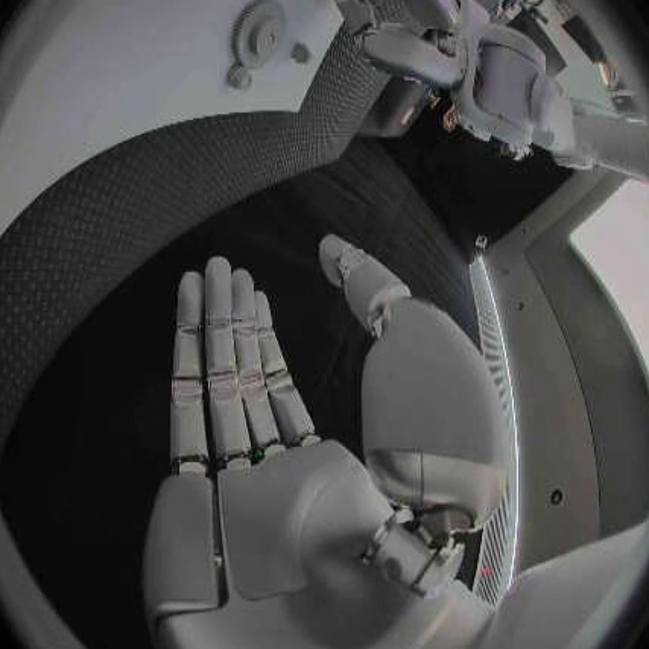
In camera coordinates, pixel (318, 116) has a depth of 340mm.
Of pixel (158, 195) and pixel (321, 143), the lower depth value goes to pixel (158, 195).
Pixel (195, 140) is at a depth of 160mm.
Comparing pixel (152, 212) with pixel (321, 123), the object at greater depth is pixel (321, 123).
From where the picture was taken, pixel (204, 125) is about 155mm away.
